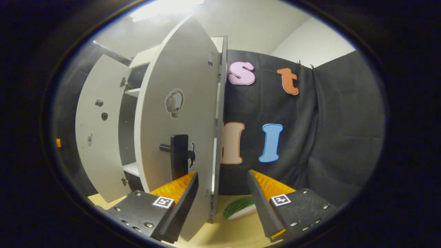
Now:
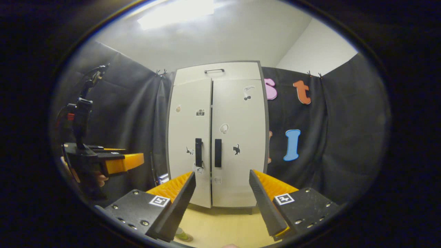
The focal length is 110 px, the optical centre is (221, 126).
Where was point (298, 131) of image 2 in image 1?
[280, 126]
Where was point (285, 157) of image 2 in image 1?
[261, 158]
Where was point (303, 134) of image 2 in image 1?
[285, 131]
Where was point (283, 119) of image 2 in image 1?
[260, 109]
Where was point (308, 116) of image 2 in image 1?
[293, 110]
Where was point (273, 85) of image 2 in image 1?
[251, 69]
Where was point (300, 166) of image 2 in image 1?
[280, 170]
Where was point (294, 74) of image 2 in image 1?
[280, 61]
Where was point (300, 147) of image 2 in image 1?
[281, 146]
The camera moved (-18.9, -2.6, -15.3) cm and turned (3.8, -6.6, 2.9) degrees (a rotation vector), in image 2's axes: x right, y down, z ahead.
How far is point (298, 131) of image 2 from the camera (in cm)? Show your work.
In image 1: (280, 126)
Lens distortion: too large to triangulate
Estimated depth ≈ 81.5 cm
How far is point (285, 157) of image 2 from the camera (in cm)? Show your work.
In image 1: (261, 158)
Lens distortion: too large to triangulate
Estimated depth ≈ 83.1 cm
